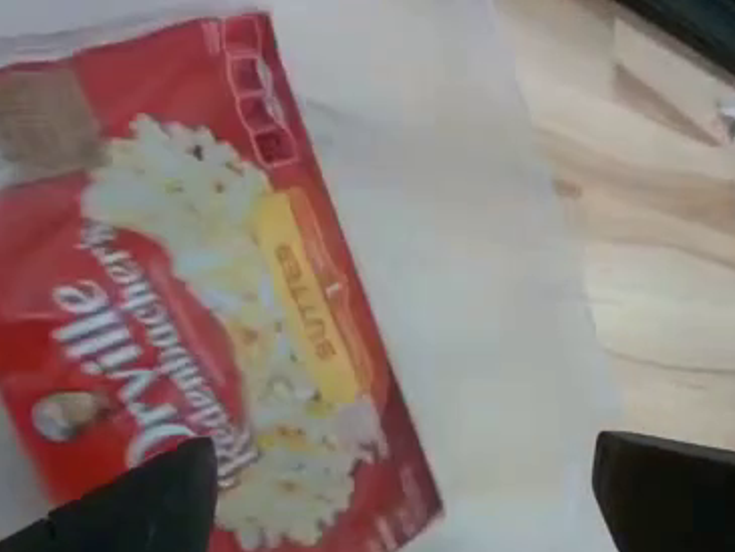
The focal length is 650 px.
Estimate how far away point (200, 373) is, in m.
0.154
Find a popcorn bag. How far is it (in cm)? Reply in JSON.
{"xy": [99, 146], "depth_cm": 14.4}
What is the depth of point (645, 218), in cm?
36.2
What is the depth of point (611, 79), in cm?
34.9
